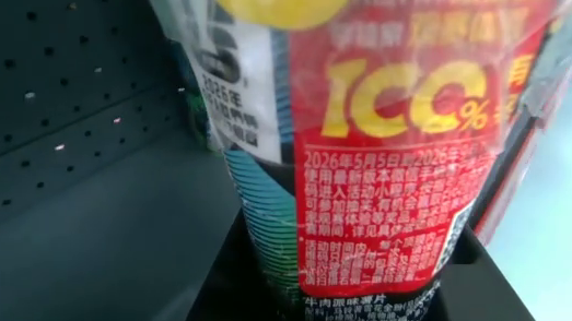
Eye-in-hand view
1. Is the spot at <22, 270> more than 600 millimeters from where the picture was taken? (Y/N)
N.
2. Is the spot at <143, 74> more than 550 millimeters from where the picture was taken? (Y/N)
N.
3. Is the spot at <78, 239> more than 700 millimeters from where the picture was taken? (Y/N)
N.
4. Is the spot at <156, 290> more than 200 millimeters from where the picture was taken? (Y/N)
Y.
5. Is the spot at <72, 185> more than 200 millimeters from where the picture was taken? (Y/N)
Y.
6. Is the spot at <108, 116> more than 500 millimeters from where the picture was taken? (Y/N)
N.
